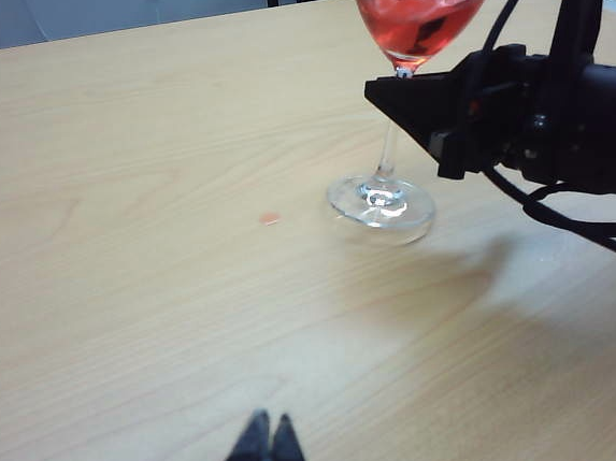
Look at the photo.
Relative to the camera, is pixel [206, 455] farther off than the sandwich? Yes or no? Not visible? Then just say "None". None
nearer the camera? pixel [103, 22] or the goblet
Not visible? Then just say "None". goblet
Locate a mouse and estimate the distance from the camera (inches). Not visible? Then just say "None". None
